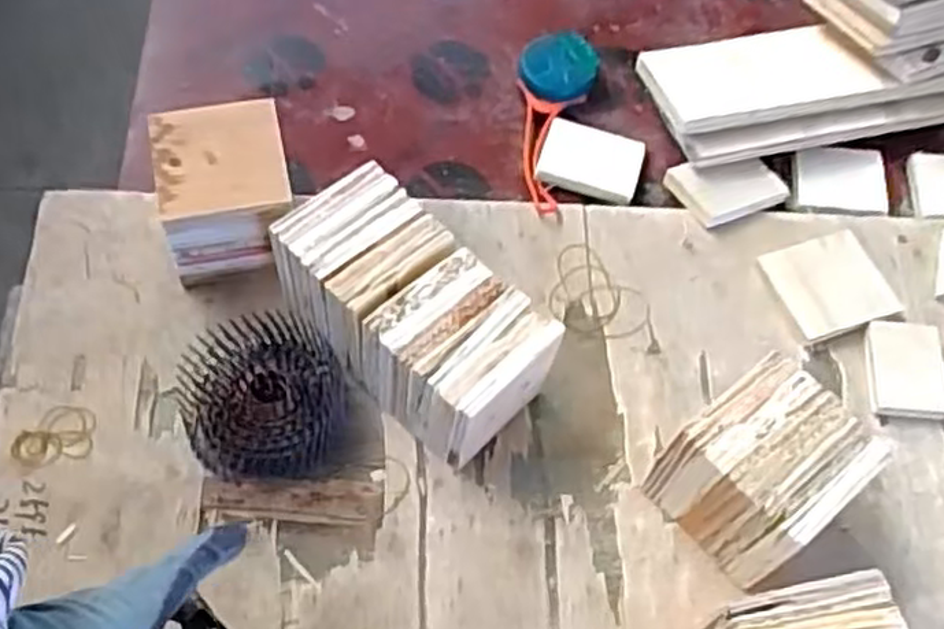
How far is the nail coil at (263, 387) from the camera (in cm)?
62.7
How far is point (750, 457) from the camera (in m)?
0.527
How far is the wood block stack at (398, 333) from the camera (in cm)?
62.5
